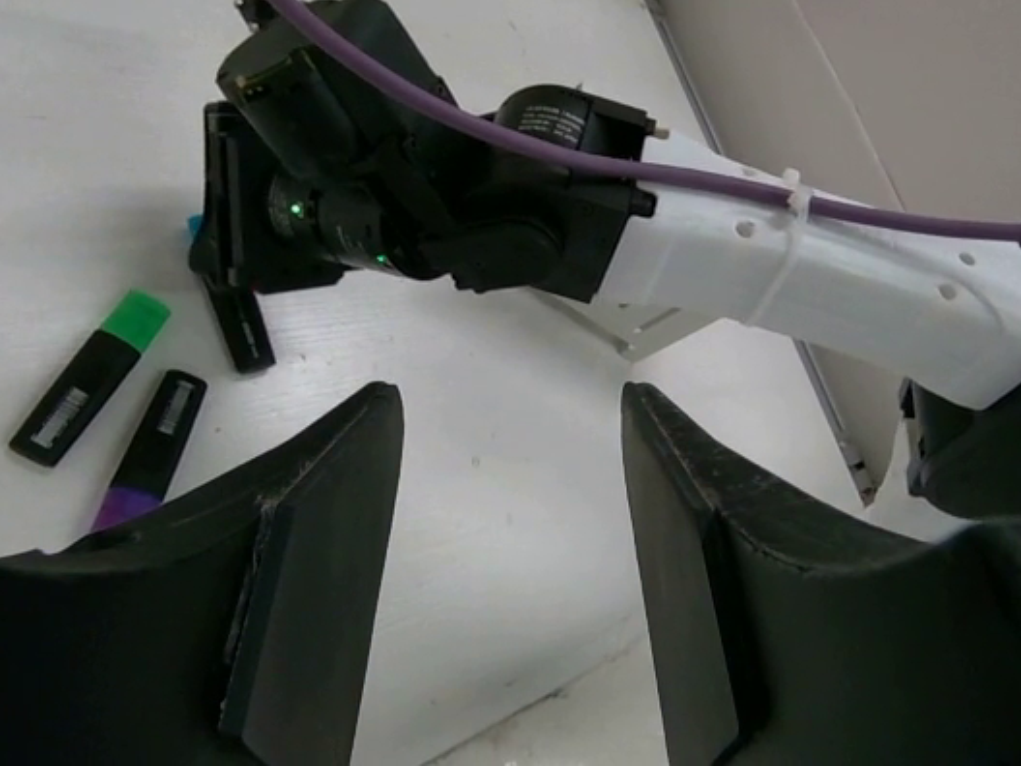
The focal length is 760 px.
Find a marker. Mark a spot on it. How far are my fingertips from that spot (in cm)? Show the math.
Where the fingertips would meet: pixel (509, 395), depth ≈ 14.9 cm
Marker: pixel (153, 455), depth ≈ 39.4 cm
Ahead = object depth - fingertip depth = 39.4 - 14.9 = 24.5 cm
Right of the fingertips ≈ -19.6 cm
Down from the fingertips ≈ 5.8 cm
Distance = sqrt(ahead^2 + right^2 + down^2) = sqrt(24.5^2 + (-19.6)^2 + 5.8^2) = 31.9 cm
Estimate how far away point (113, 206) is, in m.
0.45
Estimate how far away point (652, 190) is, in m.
0.30
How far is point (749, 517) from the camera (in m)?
0.08
